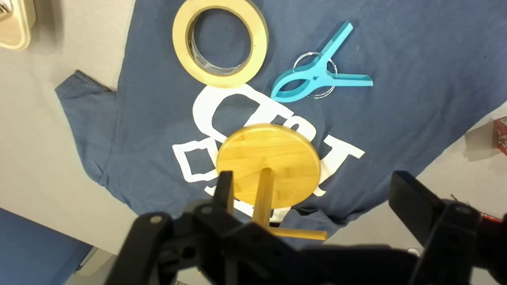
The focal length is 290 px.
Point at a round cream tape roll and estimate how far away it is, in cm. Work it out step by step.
Pixel: (220, 77)
Edge pixels: (173, 43), (267, 43)
Apparent span = 267 − 173 = 94 px
Physical span ≈ 11.2 cm
Depth = focal length × physical span ÷ apparent span = 290 × 11.2 ÷ 94 = 34.6 cm
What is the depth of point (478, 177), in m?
0.42
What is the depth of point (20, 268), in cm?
74.0
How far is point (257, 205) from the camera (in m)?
0.38
